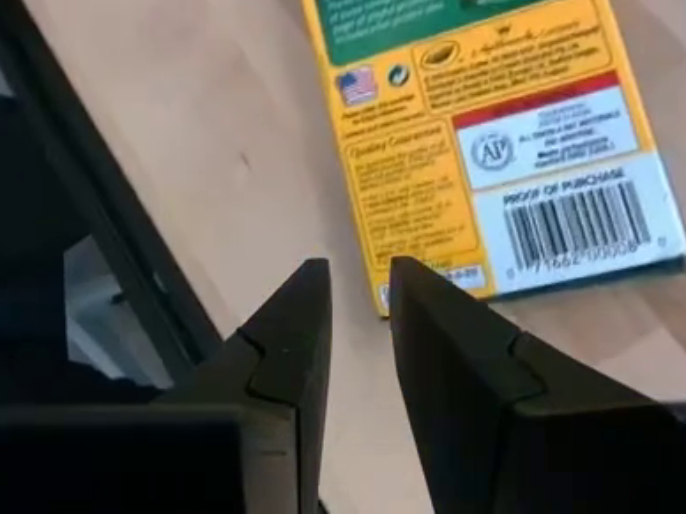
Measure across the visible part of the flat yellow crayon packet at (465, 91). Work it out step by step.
Physical span ≈ 7.3 cm
Opposite edges: (333, 123), (625, 53)
Span in the image = √((625 - 333)² + (123 - 53)²) = 300 px
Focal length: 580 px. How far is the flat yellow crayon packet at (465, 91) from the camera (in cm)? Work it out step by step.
Depth = focal length × physical span / span in the image = 580 × 7.3 / 300 = 14.1 cm
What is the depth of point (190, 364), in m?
0.171
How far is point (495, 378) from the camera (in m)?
0.064
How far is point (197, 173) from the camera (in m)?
0.175
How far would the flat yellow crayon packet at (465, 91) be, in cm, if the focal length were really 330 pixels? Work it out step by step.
Depth = focal length × physical span / span in the image = 330 × 7.3 / 300 = 8.0 cm
